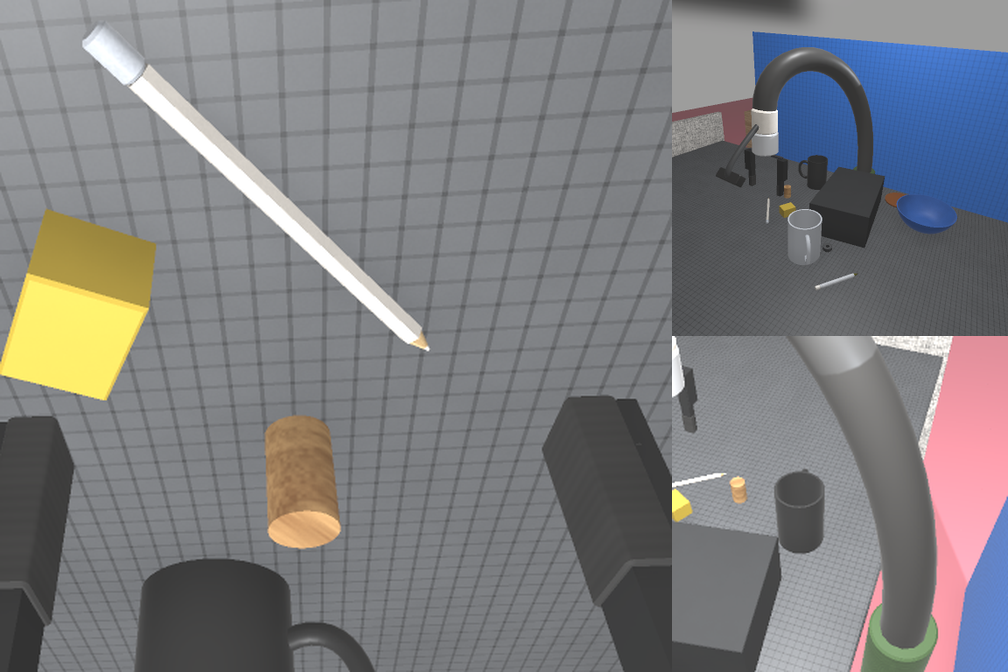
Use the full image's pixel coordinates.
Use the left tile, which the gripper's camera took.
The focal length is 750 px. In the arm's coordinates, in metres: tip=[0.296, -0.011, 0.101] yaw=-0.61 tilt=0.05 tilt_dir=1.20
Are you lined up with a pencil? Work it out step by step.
Pencil: at (243, 175)
Spot straight below the gripper: (289, 206)
Offset right in the image ≈ -0.012 m
Offset up in the image ≈ 0.011 m
Image right, in the arm's axes = (cos(yaw), sin(yaw)) = (cos(-0.61), sin(-0.61)) = (0.820, -0.573)
Image up, in the arm's axes = (-sin(yaw), cos(yaw)) = (0.573, 0.820)
Move = offset right × image right + offset up × image up = -0.012 × (0.820, -0.573) + 0.011 × (0.573, 0.820) = (-0.004, 0.016) m
New position = tip + move = (0.296, -0.011) + (-0.004, 0.016) = (0.292, 0.005) m
Distance to move = √((-0.004)² + 0.016²) = 0.016 m
Lined up (within 0.02 m)? 0.016 < 0.02, so yes
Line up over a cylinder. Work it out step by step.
Cylinder: at (301, 483)
Spot straight below the gripper: (289, 206)
Offset right in the image ≈ 0.003 m
Offset up in the image ≈ -0.092 m
Image right, in the arm's axes = (cos(yaw), sin(yaw)) = (cos(-0.61), sin(-0.61)) = (0.820, -0.573)
Image up, in the arm's axes = (-sin(yaw), cos(yaw)) = (0.573, 0.820)
Move = offset right × image right + offset up × image up = 0.003 × (0.820, -0.573) + (-0.092) × (0.573, 0.820) = (-0.050, -0.077) m
New position = tip + move = (0.296, -0.011) + (-0.050, -0.077) = (0.246, -0.088) m
Distance to move = √((-0.050)² + (-0.077)²) = 0.092 m
Lined up to begin with (within 0.02 m)? 0.092 ≥ 0.02, so no
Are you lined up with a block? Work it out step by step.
Block: at (79, 307)
Spot straight below the gripper: (289, 206)
Offset right in the image ≈ -0.052 m
Offset up in the image ≈ -0.012 m
Image right, in the arm's axes = (cos(yaw), sin(yaw)) = (cos(-0.61), sin(-0.61)) = (0.820, -0.573)
Image up, in the arm's axes = (-sin(yaw), cos(yaw)) = (0.573, 0.820)
Move = offset right × image right + offset up × image up = -0.052 × (0.820, -0.573) + (-0.012) × (0.573, 0.820) = (-0.050, 0.020) m
New position = tip + move = (0.296, -0.011) + (-0.050, 0.020) = (0.246, 0.009) m
Distance to move = √((-0.050)² + 0.020²) = 0.054 m
Lined up (within 0.02 m)? 0.054 ≥ 0.02, so no
